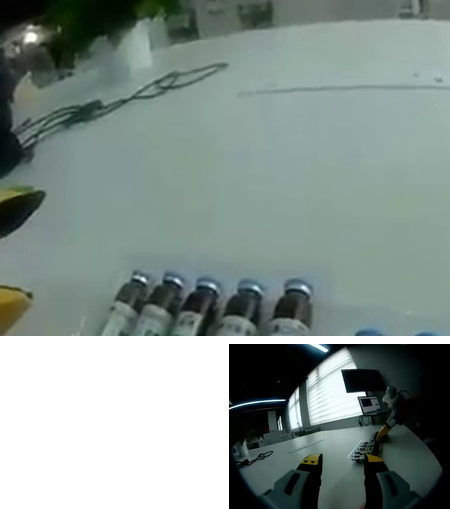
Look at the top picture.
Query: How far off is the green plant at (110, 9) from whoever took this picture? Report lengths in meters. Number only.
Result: 0.793
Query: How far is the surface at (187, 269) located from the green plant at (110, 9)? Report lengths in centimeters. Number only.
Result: 75.6
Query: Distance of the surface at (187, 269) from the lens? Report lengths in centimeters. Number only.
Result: 23.2
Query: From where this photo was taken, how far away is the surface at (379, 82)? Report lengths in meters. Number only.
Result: 0.440
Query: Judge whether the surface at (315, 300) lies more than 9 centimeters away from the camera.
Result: yes
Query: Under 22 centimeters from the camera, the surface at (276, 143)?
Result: no
